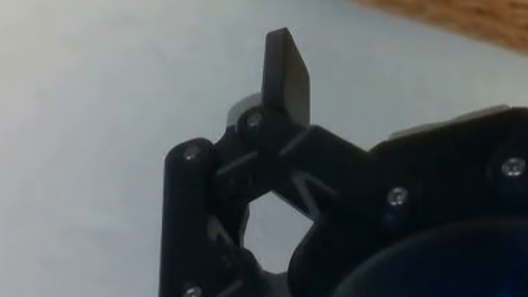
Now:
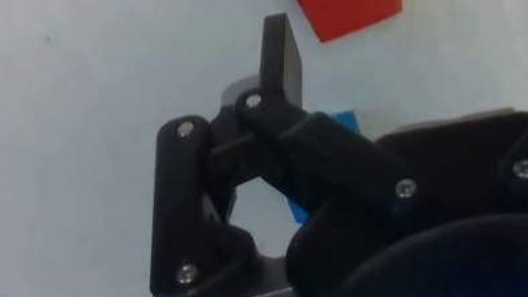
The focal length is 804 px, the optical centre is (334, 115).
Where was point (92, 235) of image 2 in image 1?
out of view
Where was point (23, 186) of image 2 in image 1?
out of view
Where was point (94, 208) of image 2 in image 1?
out of view
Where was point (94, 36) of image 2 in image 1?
out of view
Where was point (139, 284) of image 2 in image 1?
out of view
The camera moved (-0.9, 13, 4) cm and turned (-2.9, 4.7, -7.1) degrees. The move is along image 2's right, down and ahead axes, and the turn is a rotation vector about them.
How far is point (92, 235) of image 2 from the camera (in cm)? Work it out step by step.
In image 1: out of view, so can't triangulate
Estimated depth ≈ 61.8 cm
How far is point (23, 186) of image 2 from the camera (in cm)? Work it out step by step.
In image 1: out of view, so can't triangulate
Estimated depth ≈ 59.0 cm
